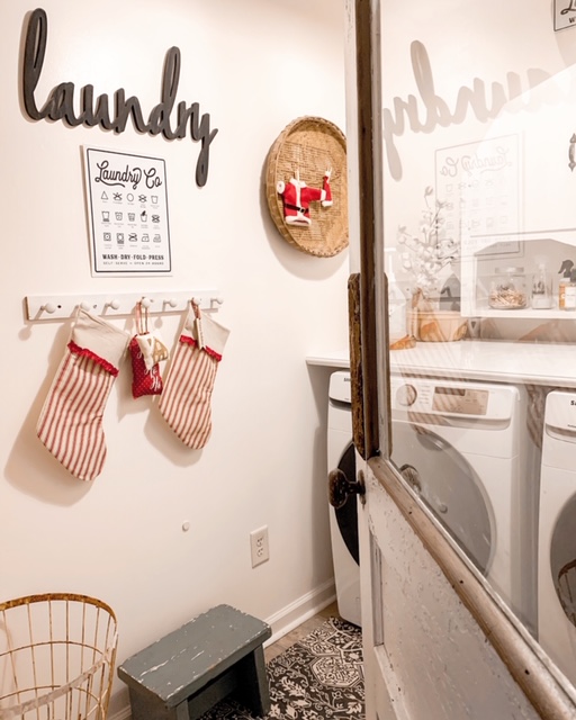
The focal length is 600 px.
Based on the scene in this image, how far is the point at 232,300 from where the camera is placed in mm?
1926

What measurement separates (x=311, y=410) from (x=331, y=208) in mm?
748

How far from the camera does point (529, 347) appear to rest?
0.75 meters

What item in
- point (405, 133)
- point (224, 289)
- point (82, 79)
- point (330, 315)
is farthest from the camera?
point (330, 315)

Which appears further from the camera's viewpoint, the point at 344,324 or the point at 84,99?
the point at 344,324

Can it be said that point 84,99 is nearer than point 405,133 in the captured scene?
No

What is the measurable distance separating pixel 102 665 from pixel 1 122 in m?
1.24

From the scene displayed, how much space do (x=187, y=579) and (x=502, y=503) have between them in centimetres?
125

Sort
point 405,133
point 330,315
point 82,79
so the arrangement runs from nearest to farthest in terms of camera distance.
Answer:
1. point 405,133
2. point 82,79
3. point 330,315

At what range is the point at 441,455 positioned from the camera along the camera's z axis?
0.83 meters

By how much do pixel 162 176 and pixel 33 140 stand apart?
36 cm

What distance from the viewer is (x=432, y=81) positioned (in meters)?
0.76

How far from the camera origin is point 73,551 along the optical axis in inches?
62.4

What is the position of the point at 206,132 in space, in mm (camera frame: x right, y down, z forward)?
(-243, -678, 1783)

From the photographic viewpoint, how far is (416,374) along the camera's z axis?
873 millimetres

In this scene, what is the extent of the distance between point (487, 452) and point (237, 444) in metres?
1.25

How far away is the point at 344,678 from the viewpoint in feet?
6.27

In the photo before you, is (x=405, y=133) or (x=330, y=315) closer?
(x=405, y=133)

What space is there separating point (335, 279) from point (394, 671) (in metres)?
1.62

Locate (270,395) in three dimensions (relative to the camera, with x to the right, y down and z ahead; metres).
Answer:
(-0.06, 0.12, 2.09)

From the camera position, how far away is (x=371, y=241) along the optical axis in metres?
0.90

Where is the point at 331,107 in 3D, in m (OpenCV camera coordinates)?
(0.16, -0.93, 2.21)

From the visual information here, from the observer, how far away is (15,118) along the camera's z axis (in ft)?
4.62
